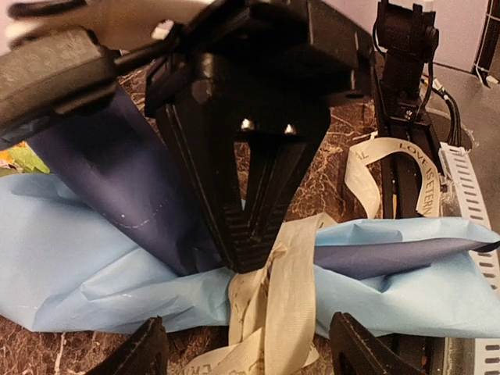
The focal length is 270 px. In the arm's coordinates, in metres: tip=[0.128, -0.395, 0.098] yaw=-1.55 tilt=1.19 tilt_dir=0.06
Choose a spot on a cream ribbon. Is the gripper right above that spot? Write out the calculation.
Cream ribbon: pixel (271, 298)
Where the gripper would land: (254, 344)
Error right in the picture ≈ 0.009 m
Error up in the picture ≈ 0.022 m
Picture right, in the arm's axes = (cos(yaw), sin(yaw)) = (cos(-1.55), sin(-1.55)) = (0.021, -1.000)
Picture up, in the arm's axes = (-sin(yaw), cos(yaw)) = (1.000, 0.021)
Move = error right × picture right + error up × picture up = 0.009 × (0.021, -1.000) + 0.022 × (1.000, 0.021) = (0.022, -0.009) m
New position = tip + move = (0.128, -0.395) + (0.022, -0.009) = (0.150, -0.404) m
Length of the move = √(0.022² + (-0.009)²) = 0.024 m
Lined up (within 0.02 m)? 0.024 ≥ 0.02, so no
